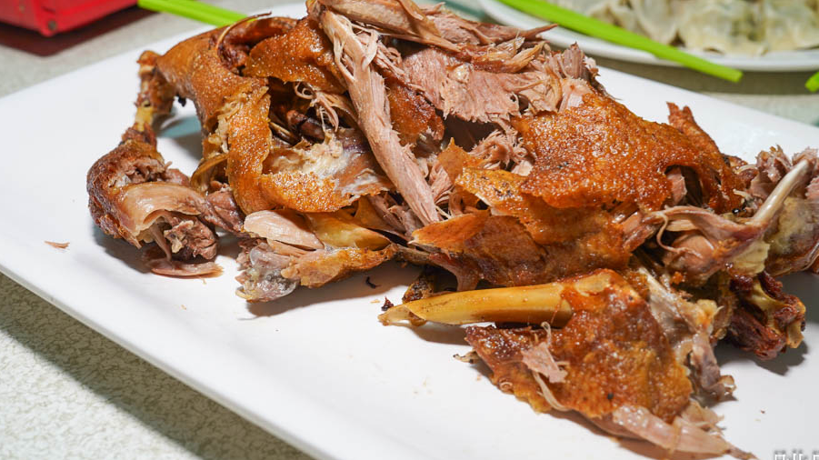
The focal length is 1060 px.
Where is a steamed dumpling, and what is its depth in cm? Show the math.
Location: (721, 24)
Opposite edges: (682, 12), (762, 35)
Size in pixels = √((762 - 682)² + (35 - 12)²) = 83 px
True size ≈ 4.6 cm
Depth = focal length × true size / size in pixels = 1060 × 4.6 / 83 = 58.7 cm
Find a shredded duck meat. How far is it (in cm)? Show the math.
Location: (482, 200)
Opposite edges: (139, 95), (800, 305)
Size in pixels = √((800 - 139)² + (305 - 95)²) = 694 px
True size ≈ 24.4 cm
Depth = focal length × true size / size in pixels = 1060 × 24.4 / 694 = 37.3 cm
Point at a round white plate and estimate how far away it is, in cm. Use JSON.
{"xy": [747, 64], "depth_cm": 54.4}
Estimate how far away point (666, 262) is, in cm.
35.7
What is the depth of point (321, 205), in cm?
37.9
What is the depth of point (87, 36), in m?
0.574
